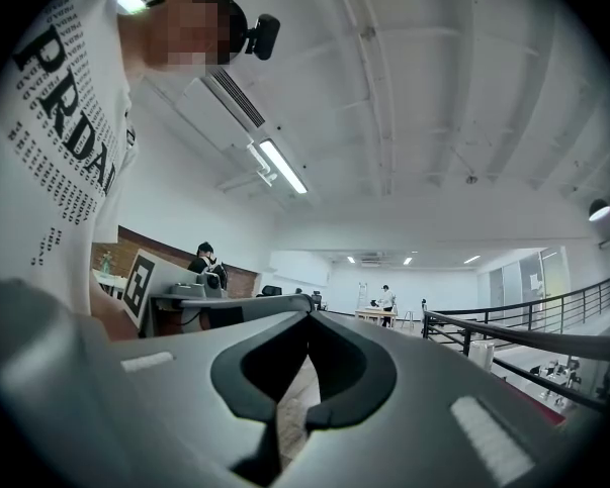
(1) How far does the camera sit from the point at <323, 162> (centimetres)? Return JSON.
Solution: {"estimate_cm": 246.5}
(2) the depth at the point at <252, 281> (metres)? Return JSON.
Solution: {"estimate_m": 3.594}
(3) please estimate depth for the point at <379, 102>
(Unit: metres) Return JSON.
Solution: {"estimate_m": 1.297}
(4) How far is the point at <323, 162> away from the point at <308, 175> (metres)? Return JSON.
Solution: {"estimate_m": 0.462}
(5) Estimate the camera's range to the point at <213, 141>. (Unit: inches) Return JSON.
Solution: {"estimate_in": 60.6}
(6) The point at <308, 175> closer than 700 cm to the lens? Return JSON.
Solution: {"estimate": true}
